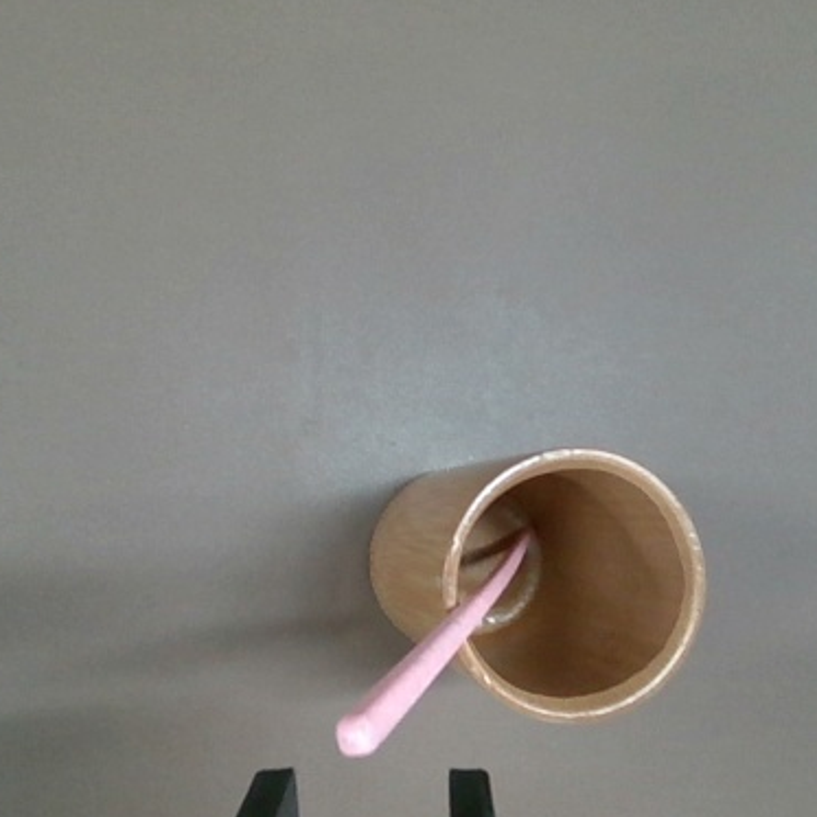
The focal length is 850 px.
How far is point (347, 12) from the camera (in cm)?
34.1
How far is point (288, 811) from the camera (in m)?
0.150
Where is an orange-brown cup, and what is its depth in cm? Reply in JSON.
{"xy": [594, 618], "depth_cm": 30.1}
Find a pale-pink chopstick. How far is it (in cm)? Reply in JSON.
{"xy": [362, 732], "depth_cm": 17.1}
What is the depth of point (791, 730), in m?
0.395
